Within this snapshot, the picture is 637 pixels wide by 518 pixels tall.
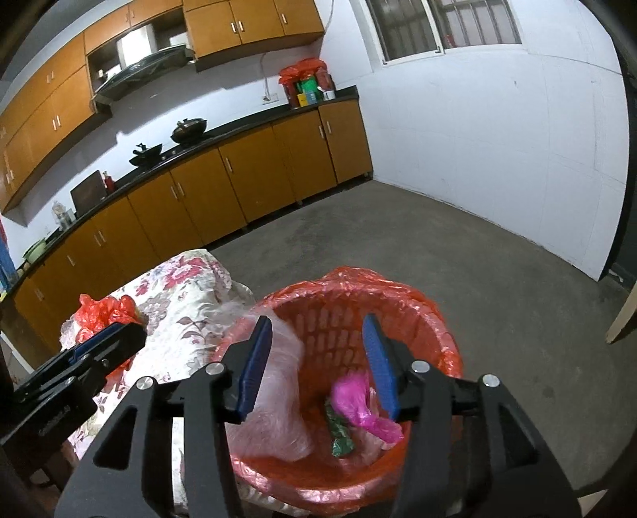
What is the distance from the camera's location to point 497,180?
988mm

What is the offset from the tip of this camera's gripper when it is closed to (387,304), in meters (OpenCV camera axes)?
(0.087, 0.021, 0.173)

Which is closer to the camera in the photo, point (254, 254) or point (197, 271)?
point (197, 271)

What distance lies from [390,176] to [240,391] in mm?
2026

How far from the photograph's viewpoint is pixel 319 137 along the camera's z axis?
1729 mm

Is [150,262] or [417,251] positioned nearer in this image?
[417,251]

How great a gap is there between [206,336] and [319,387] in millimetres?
224

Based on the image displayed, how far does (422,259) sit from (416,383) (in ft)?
3.63

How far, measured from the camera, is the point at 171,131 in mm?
1672

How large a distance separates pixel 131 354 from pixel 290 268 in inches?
47.54

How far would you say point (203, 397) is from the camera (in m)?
0.06

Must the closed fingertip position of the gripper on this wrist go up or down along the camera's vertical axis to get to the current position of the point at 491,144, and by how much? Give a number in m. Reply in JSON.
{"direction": "up", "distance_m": 0.614}

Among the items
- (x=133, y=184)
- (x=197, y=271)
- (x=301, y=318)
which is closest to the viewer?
(x=301, y=318)

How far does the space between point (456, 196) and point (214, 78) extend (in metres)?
2.19

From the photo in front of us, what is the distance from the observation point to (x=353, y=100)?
1.68 m

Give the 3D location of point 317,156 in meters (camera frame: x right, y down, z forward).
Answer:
(-0.001, -0.793, 1.798)

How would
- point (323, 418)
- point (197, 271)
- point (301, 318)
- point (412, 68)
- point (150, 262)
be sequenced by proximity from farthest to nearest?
point (150, 262), point (412, 68), point (197, 271), point (323, 418), point (301, 318)

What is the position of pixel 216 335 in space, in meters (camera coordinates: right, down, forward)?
(-0.162, 0.123, 0.357)

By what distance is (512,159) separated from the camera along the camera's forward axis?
84.0cm

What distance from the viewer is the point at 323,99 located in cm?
181.5

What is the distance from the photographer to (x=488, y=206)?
1.12 metres

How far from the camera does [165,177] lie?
1.40 metres

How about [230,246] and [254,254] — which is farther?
[230,246]

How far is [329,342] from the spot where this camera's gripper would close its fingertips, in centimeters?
27.2

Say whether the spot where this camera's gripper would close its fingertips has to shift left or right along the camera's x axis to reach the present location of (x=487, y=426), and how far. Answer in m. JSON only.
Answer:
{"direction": "right", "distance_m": 0.047}

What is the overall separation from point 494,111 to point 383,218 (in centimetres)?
93.9

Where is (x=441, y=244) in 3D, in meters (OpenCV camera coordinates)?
(0.622, -0.073, 1.130)
